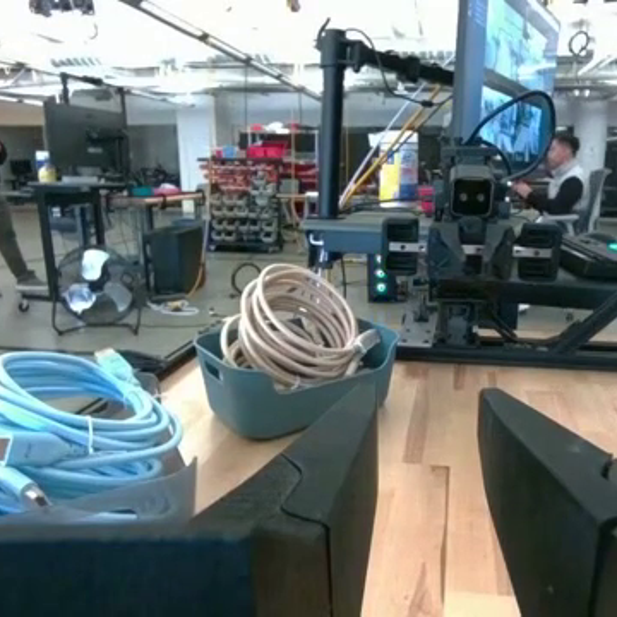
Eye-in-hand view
The gripper must shift which way to line up with the teal bin located at 264,412, left or right? left
How far to go forward till I'm level with the teal bin located at 264,412 in inches? Digits only. 12.0
In the wrist camera, up or down from the end effector centerline, how far is the teal bin located at 264,412 in inches? down: 7.0
